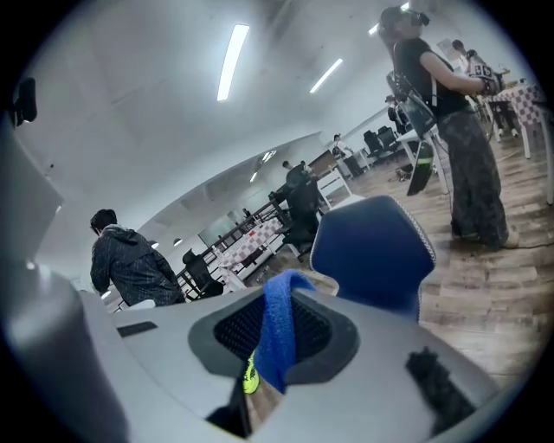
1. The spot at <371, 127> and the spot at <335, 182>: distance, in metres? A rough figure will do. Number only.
3.7
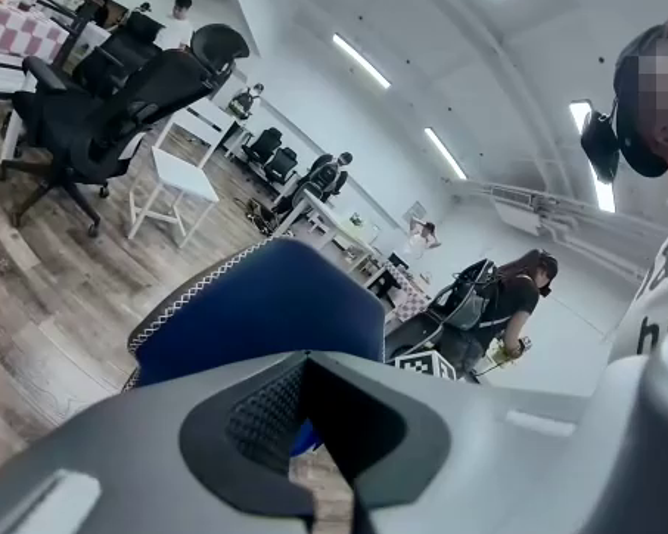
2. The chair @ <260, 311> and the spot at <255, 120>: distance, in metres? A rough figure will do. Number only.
5.2
